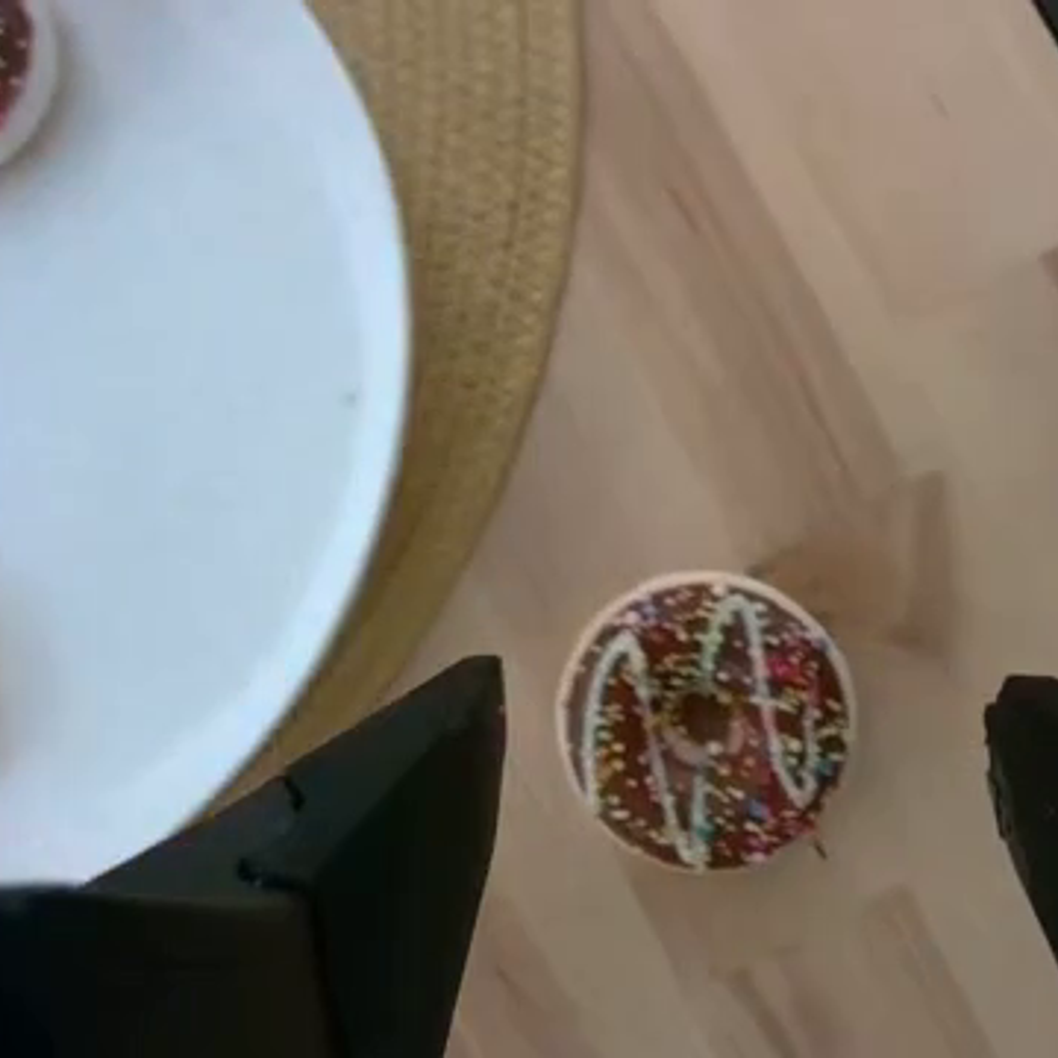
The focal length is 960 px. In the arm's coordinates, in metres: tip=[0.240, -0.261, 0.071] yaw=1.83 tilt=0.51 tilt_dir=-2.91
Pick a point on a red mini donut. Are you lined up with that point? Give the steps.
Red mini donut: at (703, 700)
Where the gripper would land: (728, 702)
Offset right in the picture: about -0.004 m
Offset up in the picture: about 0.000 m
Picture right, in the arm's axes = (cos(yaw), sin(yaw)) = (cos(1.83), sin(1.83)) = (-0.256, 0.967)
Picture up, in the arm's axes = (-sin(yaw), cos(yaw)) = (-0.967, -0.256)
Move = offset right * picture right + offset up * picture up = -0.004 * (-0.256, 0.967) + 0.000 * (-0.967, -0.256) = (0.001, -0.004) m
Target = tip + move = (0.240, -0.261) + (0.001, -0.004) = (0.241, -0.265) m
Length of the move = sqrt(0.001^2 + (-0.004)^2) = 0.004 m
Lined up (within 0.02 m)? 0.004 < 0.02, so yes
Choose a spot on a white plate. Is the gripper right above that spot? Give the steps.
White plate: at (63, 357)
Where the gripper would land: (728, 702)
Offset right in the picture: about -0.113 m
Offset up in the picture: about 0.057 m
Picture right, in the arm's axes = (cos(yaw), sin(yaw)) = (cos(1.83), sin(1.83)) = (-0.256, 0.967)
Picture up, in the arm's axes = (-sin(yaw), cos(yaw)) = (-0.967, -0.256)
Move = offset right * picture right + offset up * picture up = -0.113 * (-0.256, 0.967) + 0.057 * (-0.967, -0.256) = (-0.026, -0.124) m
Target = tip + move = (0.240, -0.261) + (-0.026, -0.124) = (0.214, -0.385) m
Length of the move = sqrt((-0.026)^2 + (-0.124)^2) = 0.127 m
Lined up (within 0.02 m)? 0.127 >= 0.02, so no
